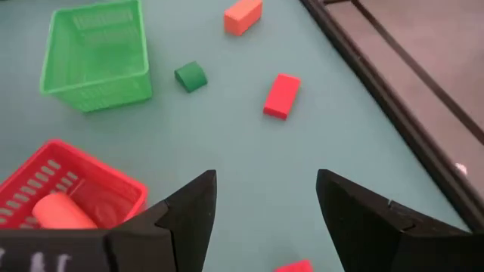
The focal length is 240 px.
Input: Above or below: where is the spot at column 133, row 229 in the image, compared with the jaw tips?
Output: Below
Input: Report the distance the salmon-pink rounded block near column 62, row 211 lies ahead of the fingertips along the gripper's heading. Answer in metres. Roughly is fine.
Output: 0.08 metres
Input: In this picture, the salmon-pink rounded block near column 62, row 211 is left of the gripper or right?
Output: Left
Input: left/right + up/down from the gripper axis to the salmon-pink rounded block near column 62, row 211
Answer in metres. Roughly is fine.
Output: 0.17 metres left and 0.08 metres down
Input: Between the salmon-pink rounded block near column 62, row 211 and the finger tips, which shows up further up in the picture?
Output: The finger tips
